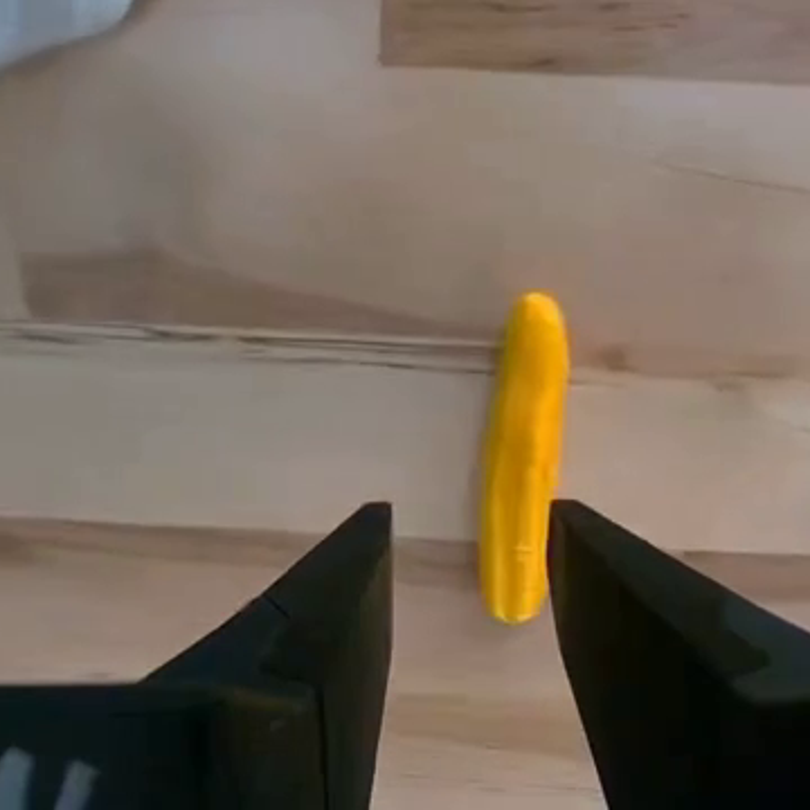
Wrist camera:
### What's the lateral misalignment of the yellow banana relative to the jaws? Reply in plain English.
Measured sideways from the fingers, the position of the yellow banana is 0.9 centimetres to the right.

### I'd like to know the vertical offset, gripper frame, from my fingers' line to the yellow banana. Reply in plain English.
Measured in the wrist cam image, the yellow banana's vertical distance from the end effector's aim line is 0.6 centimetres up.

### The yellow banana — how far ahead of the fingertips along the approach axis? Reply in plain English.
Along the tool axis, the yellow banana sits beyond the tool tip by 2.6 centimetres.

